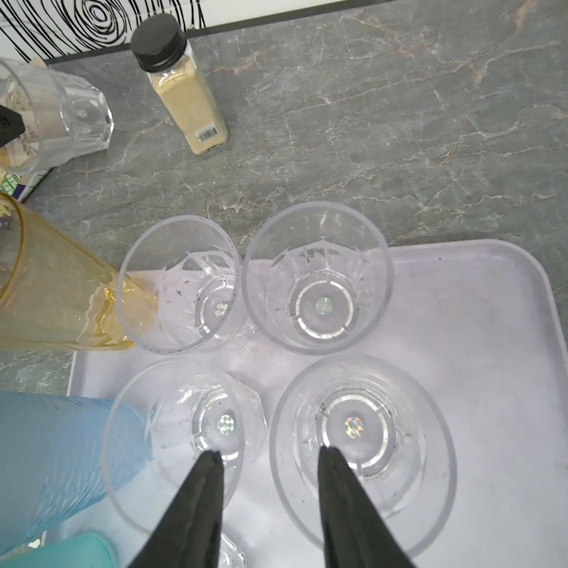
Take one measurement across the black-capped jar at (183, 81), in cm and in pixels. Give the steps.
True size ≈ 4.0 cm
Edge pixels: (157, 94), (201, 73)
Size in pixels = √((201 − 157)² + (94 − 73)²) = 49 px
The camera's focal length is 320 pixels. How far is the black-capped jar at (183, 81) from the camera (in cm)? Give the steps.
Distance = focal length × true size / size in pixels = 320 × 4.0 / 49 = 26.1 cm
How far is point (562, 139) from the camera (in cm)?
25.5
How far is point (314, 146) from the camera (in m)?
0.31
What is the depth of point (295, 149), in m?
0.31
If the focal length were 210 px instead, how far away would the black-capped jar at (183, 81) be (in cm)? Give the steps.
Distance = focal length × true size / size in pixels = 210 × 4.0 / 49 = 17.1 cm
